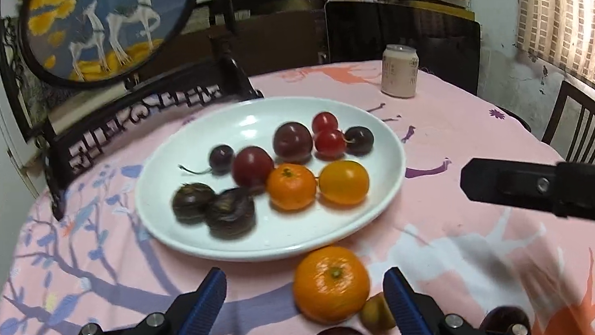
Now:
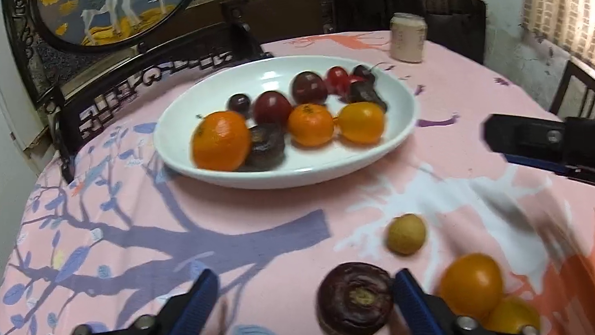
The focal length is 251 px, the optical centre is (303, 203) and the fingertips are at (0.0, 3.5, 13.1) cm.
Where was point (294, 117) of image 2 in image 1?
[273, 180]
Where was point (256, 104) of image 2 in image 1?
[236, 161]
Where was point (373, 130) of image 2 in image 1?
[357, 191]
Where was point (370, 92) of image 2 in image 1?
[356, 143]
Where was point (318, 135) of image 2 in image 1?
[298, 199]
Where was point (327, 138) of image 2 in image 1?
[308, 200]
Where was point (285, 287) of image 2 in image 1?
out of view
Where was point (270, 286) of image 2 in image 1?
out of view
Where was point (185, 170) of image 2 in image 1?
[162, 239]
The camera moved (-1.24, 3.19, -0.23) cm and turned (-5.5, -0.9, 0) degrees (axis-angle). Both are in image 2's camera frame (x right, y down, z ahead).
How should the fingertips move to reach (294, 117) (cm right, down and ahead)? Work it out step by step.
Same point in image 1: (273, 180)
Lens distortion: too large to triangulate
Depth ≈ 19.0 cm
Right of the camera ≈ -0.7 cm
Down from the camera ≈ -6.7 cm
From the fingertips = (right, down, depth) - fingertips = (-0.7, -6.7, 19.0) - (0.0, 3.5, 13.1) = (-0.7, -10.2, 5.9) cm
Between the fingers? no
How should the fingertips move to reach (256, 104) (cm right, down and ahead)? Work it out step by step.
Same point in image 1: (236, 161)
Lens distortion: too large to triangulate
Depth ≈ 20.1 cm
Right of the camera ≈ -4.0 cm
Down from the camera ≈ -8.4 cm
From the fingertips = (right, down, depth) - fingertips = (-4.0, -8.4, 20.1) - (0.0, 3.5, 13.1) = (-4.0, -11.9, 7.0) cm
Between the fingers? no
